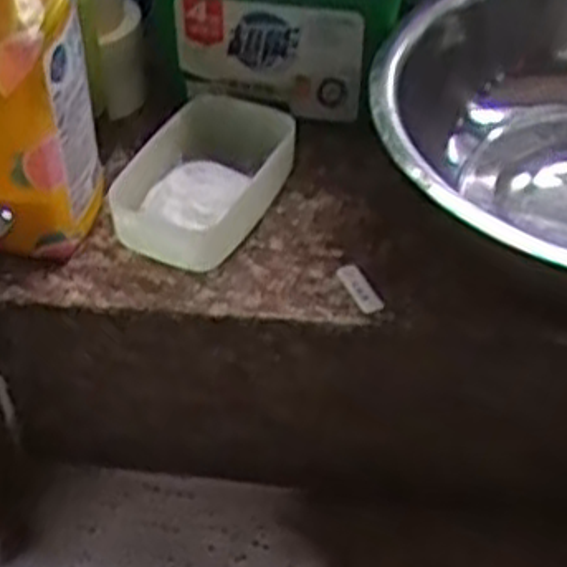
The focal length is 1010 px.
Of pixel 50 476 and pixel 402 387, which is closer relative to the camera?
pixel 402 387

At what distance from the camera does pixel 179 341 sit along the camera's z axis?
0.694 meters

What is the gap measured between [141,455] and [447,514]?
24.1 centimetres

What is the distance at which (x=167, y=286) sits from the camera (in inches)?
26.76

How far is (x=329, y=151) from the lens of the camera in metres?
0.759

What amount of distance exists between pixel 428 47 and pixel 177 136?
0.606ft

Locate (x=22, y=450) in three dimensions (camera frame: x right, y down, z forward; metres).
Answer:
(-0.209, 0.133, 0.791)

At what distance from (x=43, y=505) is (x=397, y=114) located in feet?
1.322

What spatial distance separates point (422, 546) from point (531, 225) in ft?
0.845

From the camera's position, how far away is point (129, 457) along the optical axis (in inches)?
31.11

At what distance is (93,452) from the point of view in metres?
0.792

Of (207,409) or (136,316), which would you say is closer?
(136,316)

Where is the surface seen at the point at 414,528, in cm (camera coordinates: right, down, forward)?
(9.9, 18.5, 75.9)

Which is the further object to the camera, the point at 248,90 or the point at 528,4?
the point at 248,90

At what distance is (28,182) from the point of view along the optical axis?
2.116ft

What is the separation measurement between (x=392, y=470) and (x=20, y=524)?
0.953 feet

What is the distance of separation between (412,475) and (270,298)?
0.600ft

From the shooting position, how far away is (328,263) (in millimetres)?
692

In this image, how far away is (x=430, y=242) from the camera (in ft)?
2.240

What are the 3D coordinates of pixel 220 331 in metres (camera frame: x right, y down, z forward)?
(-0.042, 0.032, 0.675)

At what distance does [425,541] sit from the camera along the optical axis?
0.755m
